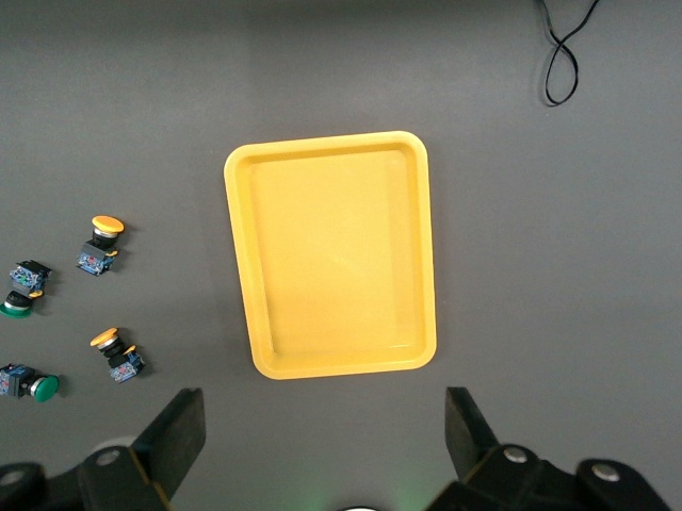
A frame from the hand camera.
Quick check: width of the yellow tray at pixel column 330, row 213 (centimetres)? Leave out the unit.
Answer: 26.4
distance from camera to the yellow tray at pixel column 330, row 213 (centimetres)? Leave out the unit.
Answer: 57.5
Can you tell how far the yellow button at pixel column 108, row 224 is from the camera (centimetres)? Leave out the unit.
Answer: 56.4
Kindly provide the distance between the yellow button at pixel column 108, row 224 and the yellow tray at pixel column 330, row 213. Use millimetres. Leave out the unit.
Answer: 307
